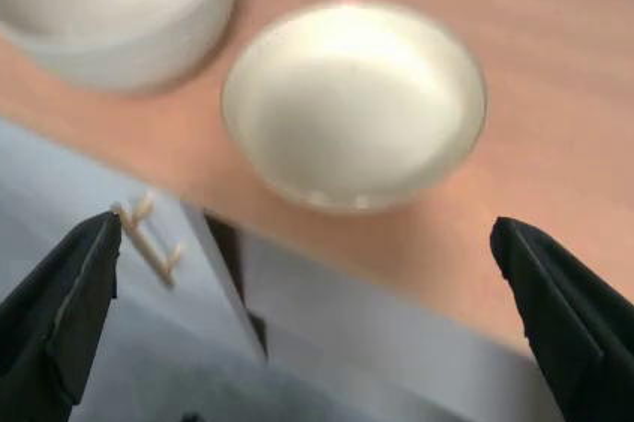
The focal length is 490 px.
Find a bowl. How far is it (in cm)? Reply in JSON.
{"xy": [354, 90], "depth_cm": 30.8}
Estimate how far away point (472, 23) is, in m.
0.35
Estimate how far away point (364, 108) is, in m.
0.30
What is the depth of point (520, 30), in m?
0.34
